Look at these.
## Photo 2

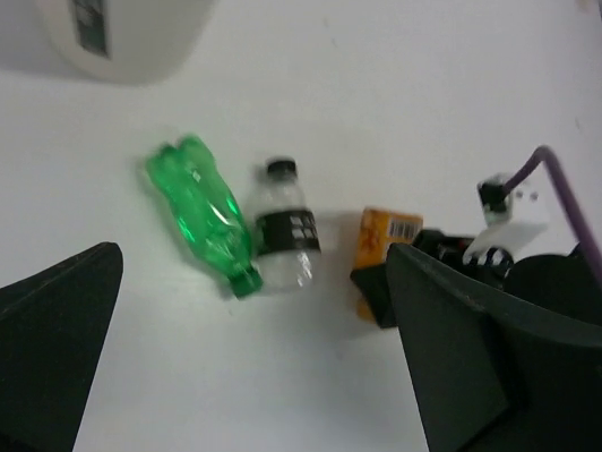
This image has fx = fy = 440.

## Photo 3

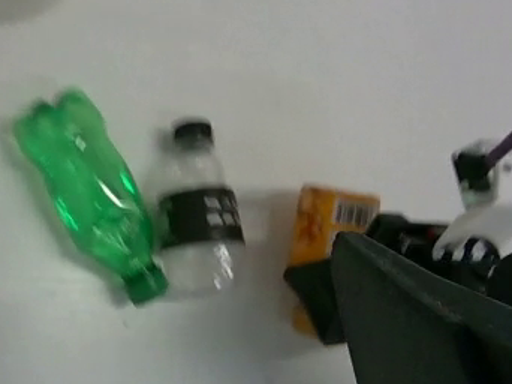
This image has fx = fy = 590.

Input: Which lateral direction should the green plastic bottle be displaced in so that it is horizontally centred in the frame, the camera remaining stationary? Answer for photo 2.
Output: right
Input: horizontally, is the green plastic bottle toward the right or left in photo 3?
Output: left
